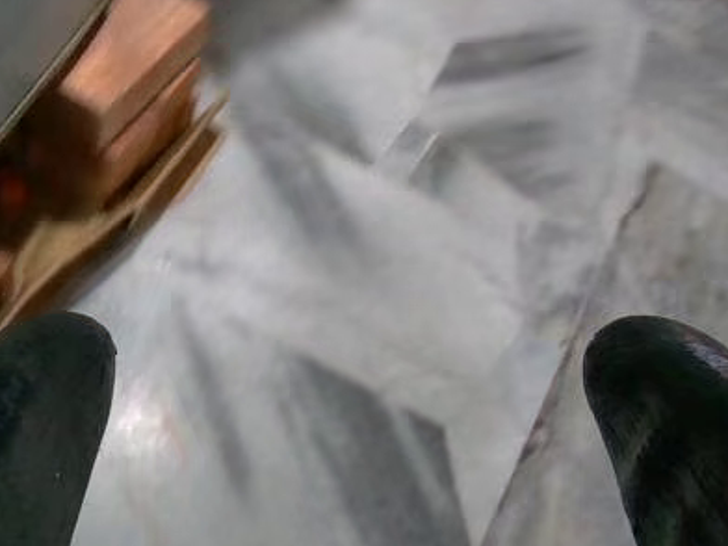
Input: What's the depth to point (316,335)? [inches]
Output: The depth is 37.1 in.
Input: In the actual world, point (636,520) is how far from point (316,335)? [inches]
Output: Close to 33.7 in.
Input: Say the depth of point (272,110). [inches]
Output: About 43.2 in from the camera.
Input: Distance of point (561,379) from camera < 20 in? Write 1 for yes and 0 for no.
Output: 0
Input: Looking at this photo, is point (207,383) farther from the camera than point (636,520)? Write 1 for yes and 0 for no.
Output: 1
Input: Along the viewing direction, how far away is point (398,247)? [inches]
Output: About 41.3 in.
Input: What's the straight distance from point (415,402) over to point (272,110)? [inches]
Output: Somewhere around 18.5 in.
